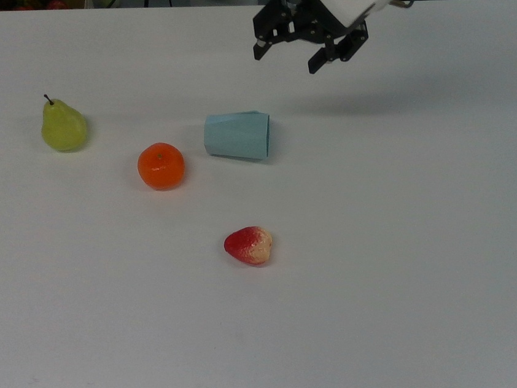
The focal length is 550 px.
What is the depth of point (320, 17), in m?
0.66
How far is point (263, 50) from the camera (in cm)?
73.9
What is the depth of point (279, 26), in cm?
72.2
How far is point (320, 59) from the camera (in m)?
0.78
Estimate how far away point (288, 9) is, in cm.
67.6
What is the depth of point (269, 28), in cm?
69.5
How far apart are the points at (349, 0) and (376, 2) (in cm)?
4.2
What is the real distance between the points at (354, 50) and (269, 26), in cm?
13.4
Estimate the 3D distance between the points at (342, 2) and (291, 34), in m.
0.13
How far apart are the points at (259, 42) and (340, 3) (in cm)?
17.6
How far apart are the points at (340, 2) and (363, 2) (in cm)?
2.6
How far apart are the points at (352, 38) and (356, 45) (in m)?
0.01
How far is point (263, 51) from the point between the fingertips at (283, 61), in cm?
5.2
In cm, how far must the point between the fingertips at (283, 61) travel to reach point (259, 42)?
6.1
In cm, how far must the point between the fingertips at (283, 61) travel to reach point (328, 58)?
6.4
